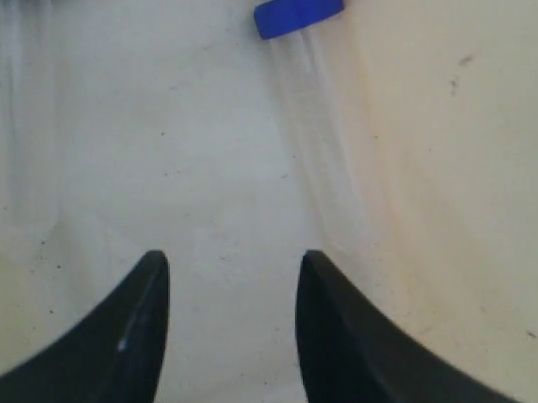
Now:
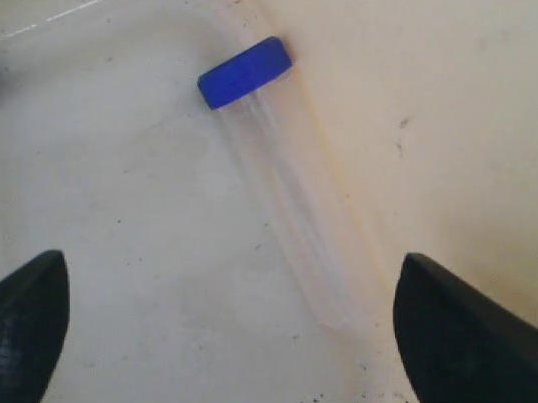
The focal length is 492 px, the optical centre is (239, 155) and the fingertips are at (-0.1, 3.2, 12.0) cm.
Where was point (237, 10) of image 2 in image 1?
out of view
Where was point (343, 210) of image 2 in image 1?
[370, 150]
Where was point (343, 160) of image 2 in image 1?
[382, 101]
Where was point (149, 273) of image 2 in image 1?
[184, 186]
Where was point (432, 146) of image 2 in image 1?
[490, 82]
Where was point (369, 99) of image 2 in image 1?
[429, 40]
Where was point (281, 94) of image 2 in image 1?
[330, 34]
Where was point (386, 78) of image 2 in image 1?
[455, 19]
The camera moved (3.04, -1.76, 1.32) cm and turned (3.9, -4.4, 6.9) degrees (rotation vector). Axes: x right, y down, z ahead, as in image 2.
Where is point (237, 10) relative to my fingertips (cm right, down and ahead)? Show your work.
Same point in image 1: out of view, so can't triangulate
Depth by eye ≈ 18.4 cm
Right of the camera = (x - centre x) · depth / focal length = (237 - 239) · 18.4 / 492 = -0.1 cm
Down from the camera = (y - centre y) · depth / focal length = (10 - 155) · 18.4 / 492 = -5.4 cm
From the fingertips = (right, down, depth) - fingertips = (-0.1, -5.4, 18.4) - (-0.1, 3.2, 12.0) = (0.0, -8.6, 6.4) cm
Between the fingers? no
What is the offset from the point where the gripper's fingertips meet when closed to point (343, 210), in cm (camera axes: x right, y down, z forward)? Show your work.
Same point in image 1: (370, 150)
Lens distortion: small
With the camera's turn undone = (370, 150) rotated by (-3.9, 4.4, -6.9) degrees = (412, 165)
Parallax in x = 412 - 343 = 69 px
Pixels from centre = 412 - 239 = 173 px
Depth = (focal length · move right - pixels from centre · move ahead) / parallax = (492 · 3.04 - 173 · 1.32) / 69 = (1495.68 - 228.36) / 69 = 1267.32 / 69 = 18.4 cm
Right of the camera = (x - centre x) · depth / focal length = (343 - 239) · 18.4 / 492 = 3.9 cm
Down from the camera = (y - centre y) · depth / focal length = (210 - 155) · 18.4 / 492 = 2.1 cm
From the fingertips = (right, down, depth) - fingertips = (3.9, 2.1, 18.4) - (-0.1, 3.2, 12.0) = (4.0, -1.1, 6.4) cm
Between the fingers? no
